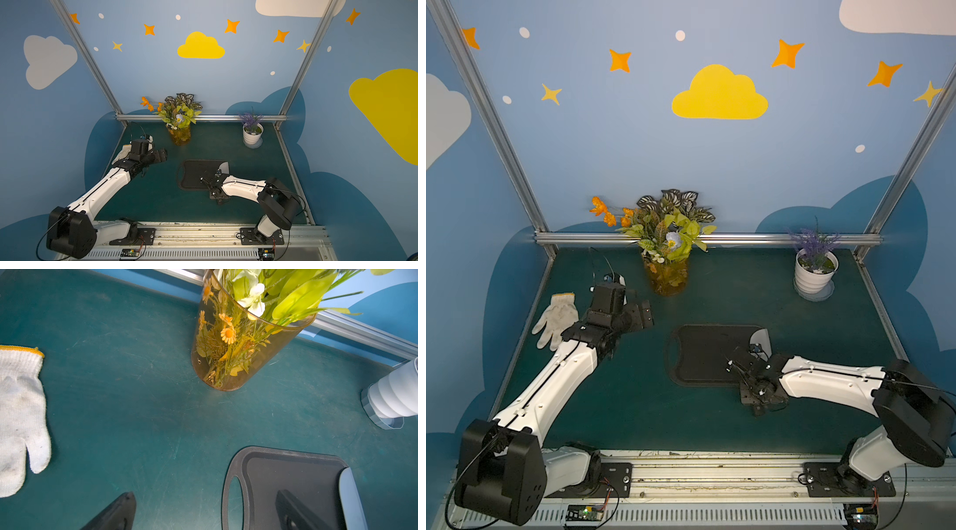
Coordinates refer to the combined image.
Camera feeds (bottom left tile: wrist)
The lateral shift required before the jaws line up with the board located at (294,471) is 18 cm to the right.
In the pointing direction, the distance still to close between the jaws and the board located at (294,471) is 14 cm.
